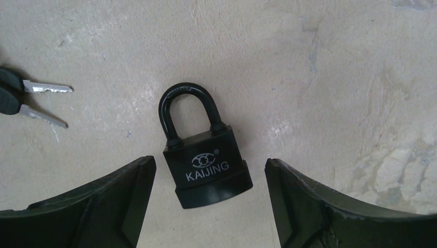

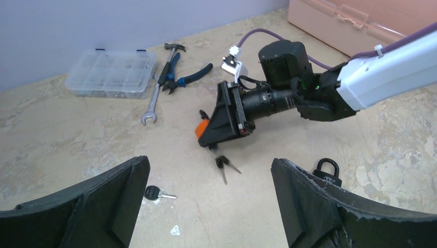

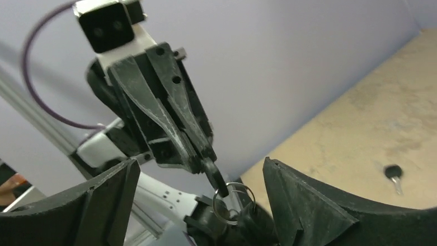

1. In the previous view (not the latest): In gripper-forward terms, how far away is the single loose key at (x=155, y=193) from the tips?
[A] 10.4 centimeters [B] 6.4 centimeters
A
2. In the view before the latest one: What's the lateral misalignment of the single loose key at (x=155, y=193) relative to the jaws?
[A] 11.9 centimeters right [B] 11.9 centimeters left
B
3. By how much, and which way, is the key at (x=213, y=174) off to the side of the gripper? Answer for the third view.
0.7 centimeters right
